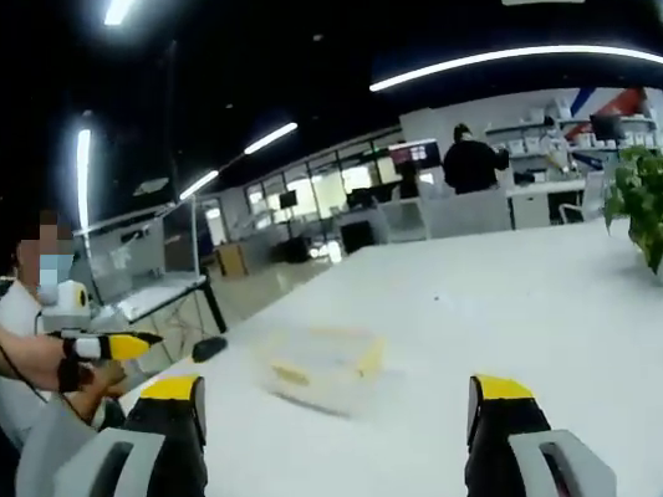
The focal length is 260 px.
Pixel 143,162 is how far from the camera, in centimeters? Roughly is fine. 349
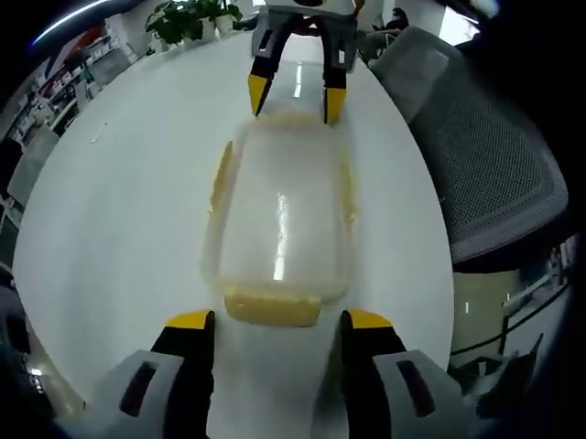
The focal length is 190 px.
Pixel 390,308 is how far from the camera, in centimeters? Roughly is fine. 12
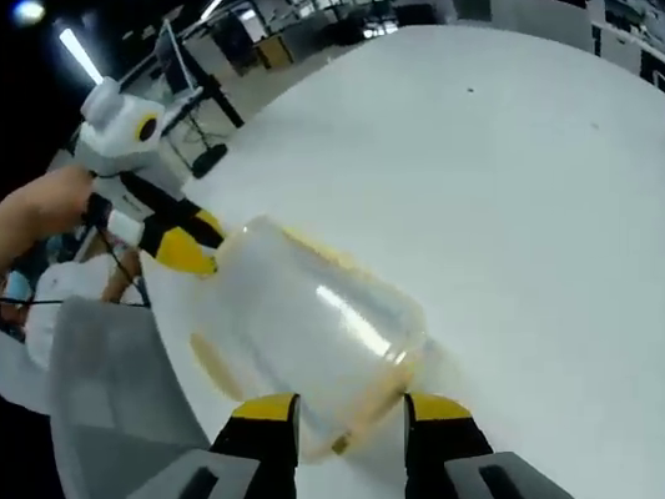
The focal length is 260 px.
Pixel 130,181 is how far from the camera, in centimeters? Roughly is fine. 20
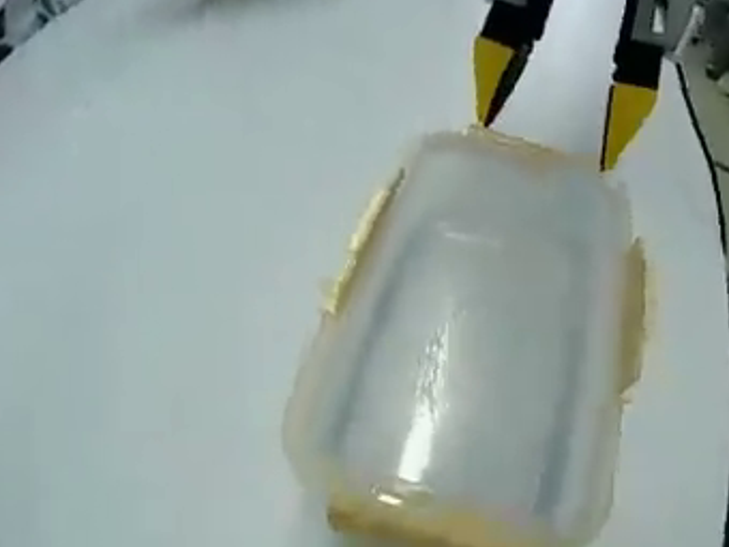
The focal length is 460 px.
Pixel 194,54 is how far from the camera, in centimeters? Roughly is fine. 44
